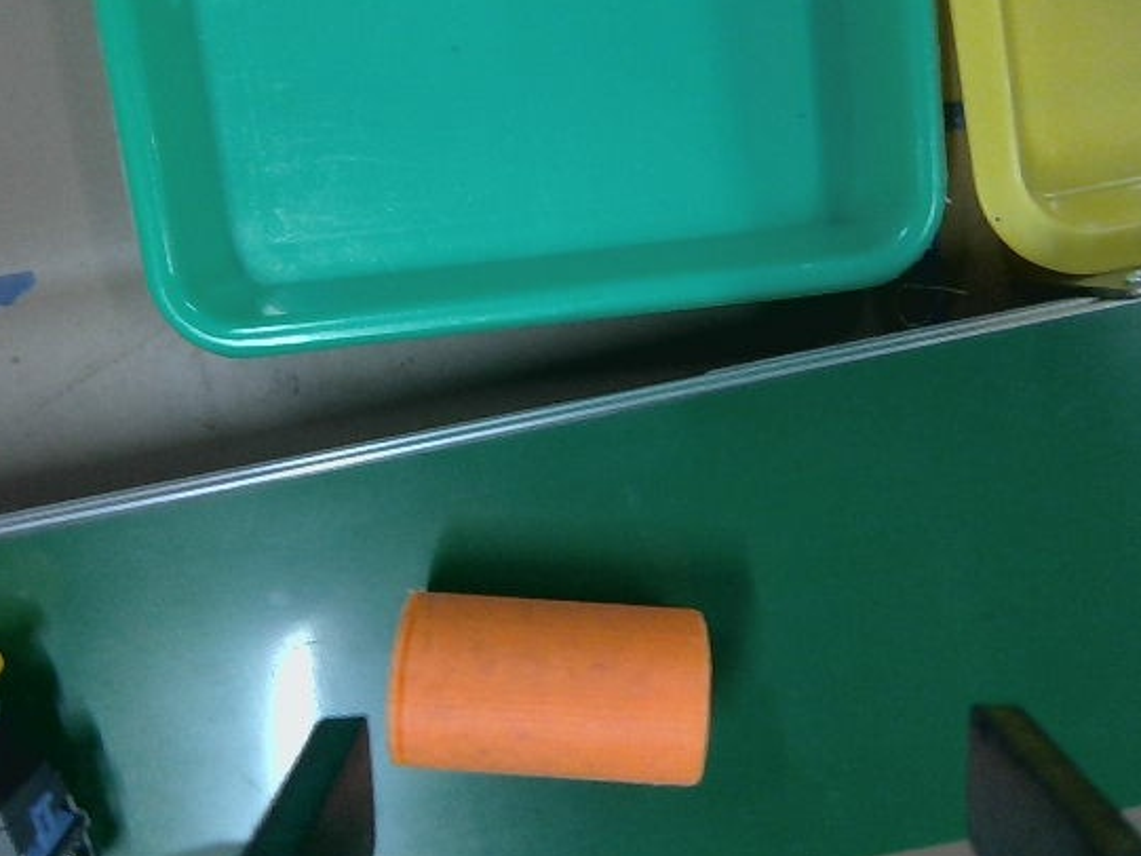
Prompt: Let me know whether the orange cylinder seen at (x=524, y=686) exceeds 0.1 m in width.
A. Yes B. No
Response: B

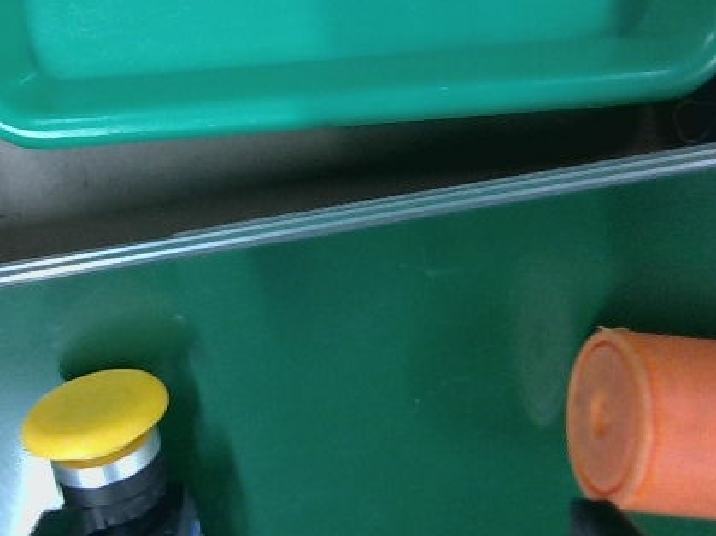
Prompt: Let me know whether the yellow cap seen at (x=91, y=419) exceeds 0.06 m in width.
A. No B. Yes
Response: A

